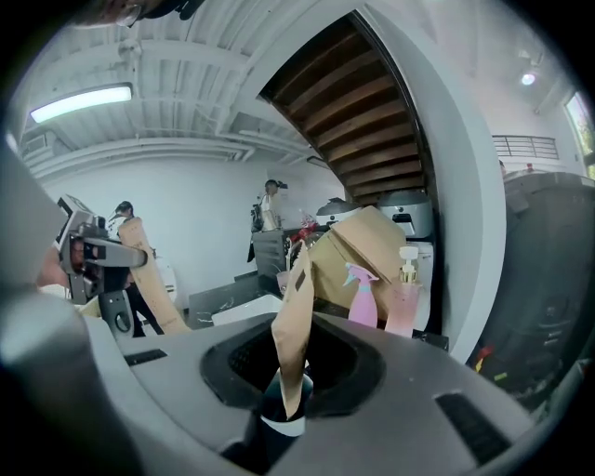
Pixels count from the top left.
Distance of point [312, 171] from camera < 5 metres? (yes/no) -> yes
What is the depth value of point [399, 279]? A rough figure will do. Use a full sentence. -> Point [399, 279] appears at a camera distance of 0.3 metres.
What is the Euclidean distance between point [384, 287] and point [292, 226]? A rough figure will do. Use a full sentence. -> The distance separating point [384, 287] and point [292, 226] is roughly 2.9 metres.
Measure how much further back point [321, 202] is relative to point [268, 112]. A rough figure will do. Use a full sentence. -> The range offset of point [321, 202] beyond point [268, 112] is 2.3 metres.
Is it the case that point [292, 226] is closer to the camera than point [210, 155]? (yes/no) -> no
